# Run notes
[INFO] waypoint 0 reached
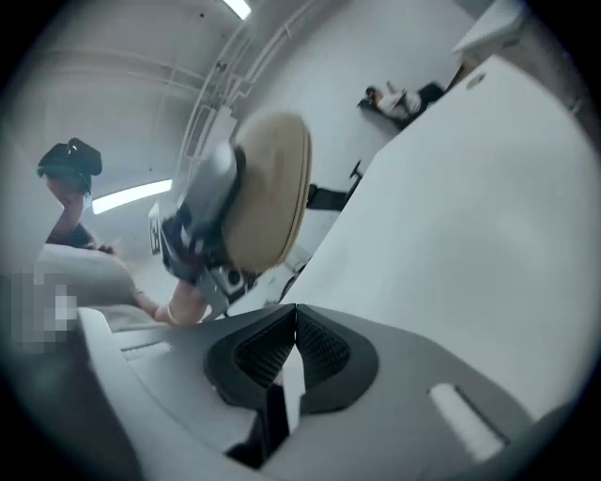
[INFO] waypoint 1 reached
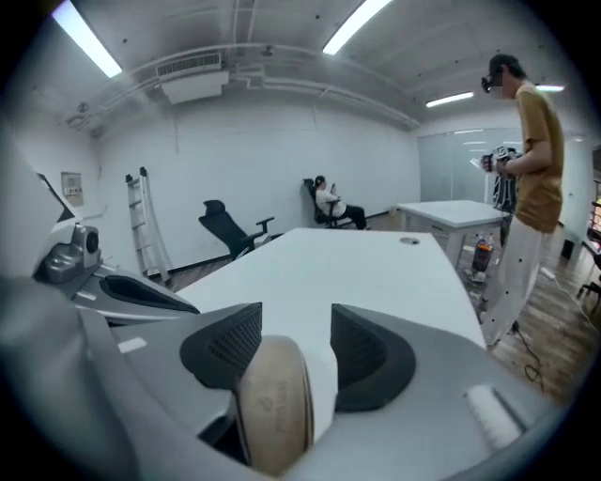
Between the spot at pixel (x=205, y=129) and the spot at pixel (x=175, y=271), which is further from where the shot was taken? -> the spot at pixel (x=175, y=271)
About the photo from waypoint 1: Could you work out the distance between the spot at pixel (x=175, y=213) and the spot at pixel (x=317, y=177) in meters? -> about 2.46 metres
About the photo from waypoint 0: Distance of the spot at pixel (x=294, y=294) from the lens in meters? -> about 0.43 metres
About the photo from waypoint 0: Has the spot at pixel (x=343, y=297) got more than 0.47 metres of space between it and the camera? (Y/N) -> N
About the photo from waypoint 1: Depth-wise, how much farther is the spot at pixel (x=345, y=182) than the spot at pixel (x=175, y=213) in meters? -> about 0.99 metres
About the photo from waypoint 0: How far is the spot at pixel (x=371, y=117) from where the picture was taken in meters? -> about 1.72 metres
